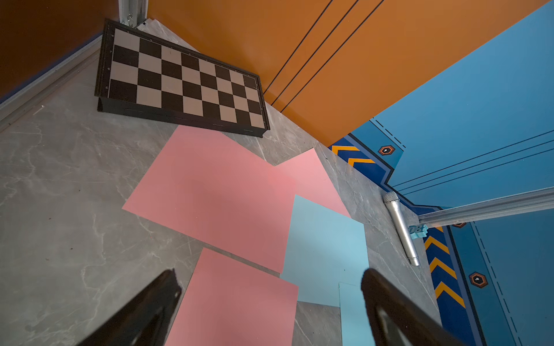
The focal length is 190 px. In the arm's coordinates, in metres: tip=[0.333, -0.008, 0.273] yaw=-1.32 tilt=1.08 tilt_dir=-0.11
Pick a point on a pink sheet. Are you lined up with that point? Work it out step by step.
Pink sheet: pixel (237, 308)
Spot straight below the gripper: (172, 283)
Error right in the picture ≈ 0.106 m
Error up in the picture ≈ -0.033 m
Picture right, in the arm's axes = (cos(yaw), sin(yaw)) = (cos(-1.32), sin(-1.32)) = (0.248, -0.969)
Picture up, in the arm's axes = (-sin(yaw), cos(yaw)) = (0.969, 0.248)
Move = error right · picture right + error up · picture up = 0.106 · (0.248, -0.969) + (-0.033) · (0.969, 0.248) = (-0.006, -0.111) m
Goal = tip + move = (0.333, -0.008) + (-0.006, -0.111) = (0.327, -0.119) m
Distance to move = √((-0.006)² + (-0.111)²) = 0.111 m
Lined up (within 0.02 m)? 0.111 ≥ 0.02, so no
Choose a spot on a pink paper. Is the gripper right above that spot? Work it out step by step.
Pink paper: pixel (208, 190)
Spot straight below the gripper: (172, 283)
Error right in the picture ≈ 0.029 m
Error up in the picture ≈ 0.143 m
Picture right, in the arm's axes = (cos(yaw), sin(yaw)) = (cos(-1.32), sin(-1.32)) = (0.248, -0.969)
Picture up, in the arm's axes = (-sin(yaw), cos(yaw)) = (0.969, 0.248)
Move = error right · picture right + error up · picture up = 0.029 · (0.248, -0.969) + 0.143 · (0.969, 0.248) = (0.146, 0.007) m
Goal = tip + move = (0.333, -0.008) + (0.146, 0.007) = (0.479, -0.001) m
Distance to move = √(0.146² + 0.007²) = 0.146 m
Lined up (within 0.02 m)? 0.146 ≥ 0.02, so no
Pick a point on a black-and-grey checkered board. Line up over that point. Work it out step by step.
Black-and-grey checkered board: pixel (158, 77)
Spot straight below the gripper: (172, 283)
Error right in the picture ≈ -0.101 m
Error up in the picture ≈ 0.304 m
Picture right, in the arm's axes = (cos(yaw), sin(yaw)) = (cos(-1.32), sin(-1.32)) = (0.248, -0.969)
Picture up, in the arm's axes = (-sin(yaw), cos(yaw)) = (0.969, 0.248)
Move = error right · picture right + error up · picture up = -0.101 · (0.248, -0.969) + 0.304 · (0.969, 0.248) = (0.270, 0.173) m
Goal = tip + move = (0.333, -0.008) + (0.270, 0.173) = (0.603, 0.165) m
Distance to move = √(0.270² + 0.173²) = 0.321 m
Already lined up (within 0.02 m)? 0.321 ≥ 0.02, so no
